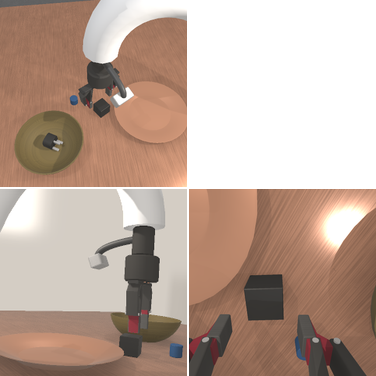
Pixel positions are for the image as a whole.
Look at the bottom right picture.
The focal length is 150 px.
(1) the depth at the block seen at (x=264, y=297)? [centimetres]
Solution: 14.2 cm.
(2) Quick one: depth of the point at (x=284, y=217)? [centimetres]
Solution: Roughly 14.8 cm from the viewpoint.
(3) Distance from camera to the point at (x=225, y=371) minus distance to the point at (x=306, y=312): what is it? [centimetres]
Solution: My estimate is 4.2 cm.
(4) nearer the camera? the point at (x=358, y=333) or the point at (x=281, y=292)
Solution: Looks like the point at (x=281, y=292).
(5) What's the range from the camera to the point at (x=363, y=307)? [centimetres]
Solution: Its depth is about 19.3 cm.
